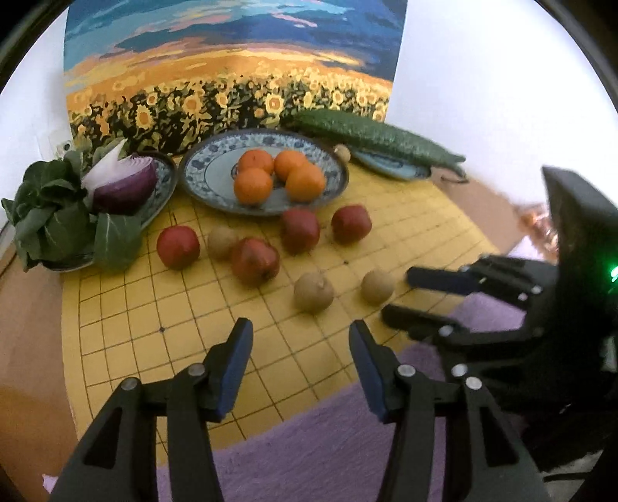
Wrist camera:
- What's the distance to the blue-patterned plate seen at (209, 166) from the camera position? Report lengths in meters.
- Approximately 0.228m
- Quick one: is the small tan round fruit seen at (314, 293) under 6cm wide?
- Yes
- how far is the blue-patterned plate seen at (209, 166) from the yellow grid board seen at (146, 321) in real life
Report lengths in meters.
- Approximately 0.174m
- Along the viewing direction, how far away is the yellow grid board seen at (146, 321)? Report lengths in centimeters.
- Approximately 12.8cm
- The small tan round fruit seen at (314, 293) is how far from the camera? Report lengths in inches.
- Approximately 5.5in
